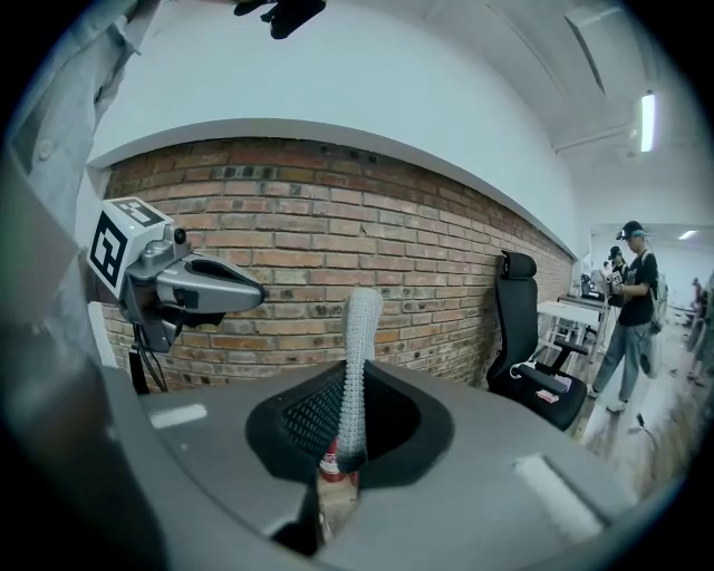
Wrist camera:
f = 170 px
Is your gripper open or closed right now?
It looks closed around a grey knitted item.
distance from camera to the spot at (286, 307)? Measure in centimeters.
Approx. 54.9 centimeters.
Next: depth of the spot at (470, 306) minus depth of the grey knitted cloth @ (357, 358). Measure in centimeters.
Approx. 72.8 centimeters.
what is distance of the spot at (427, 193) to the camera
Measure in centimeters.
Approx. 67.6 centimeters.
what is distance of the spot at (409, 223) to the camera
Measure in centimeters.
Approx. 66.2 centimeters.
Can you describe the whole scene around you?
A grey textured item stands upright in the gripper at the centre, in front of a brick wall with a white wall above it. To the left is another gripper-like device with a black-and-white marker cube on it. To the right are a black office chair, a white table and people standing further back in a brightly lit room.
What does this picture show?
A gripper holds up a grey knitted item in a room with a brick wall, an office chair and people standing in the background.
